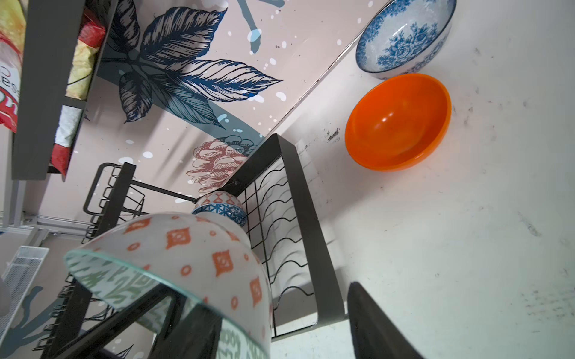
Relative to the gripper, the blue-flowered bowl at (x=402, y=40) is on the right.
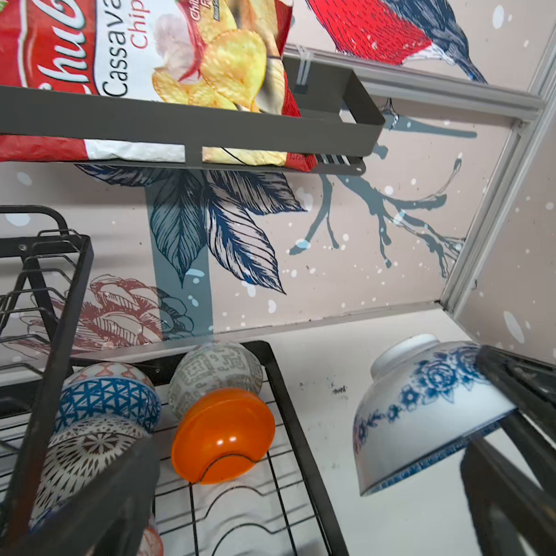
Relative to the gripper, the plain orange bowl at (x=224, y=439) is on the left.
